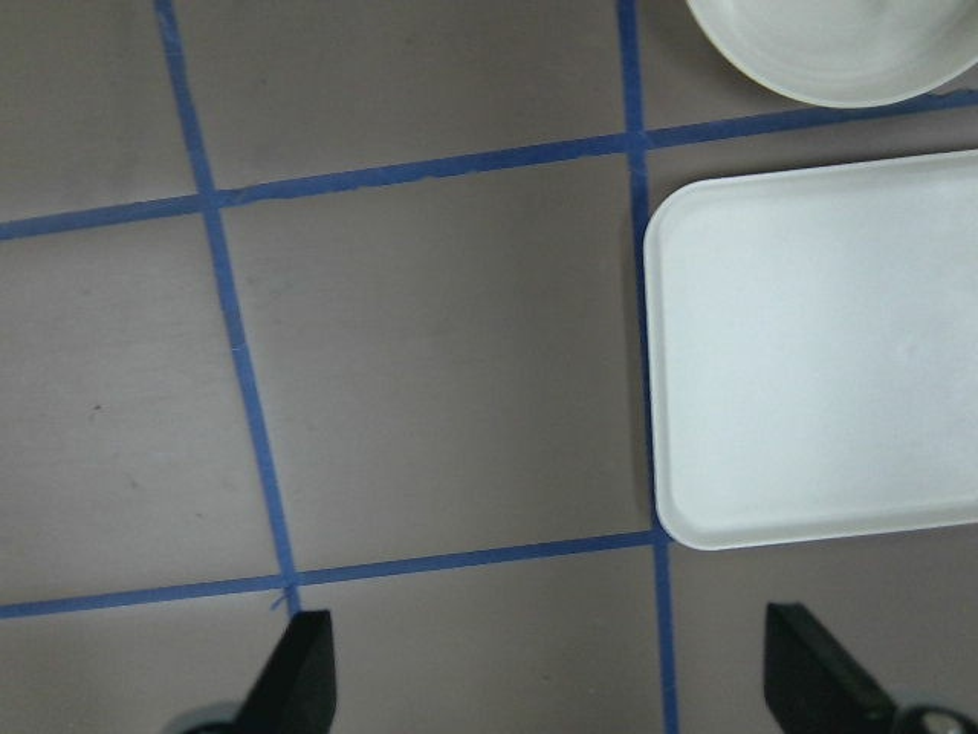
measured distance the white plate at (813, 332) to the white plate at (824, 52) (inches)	6.0
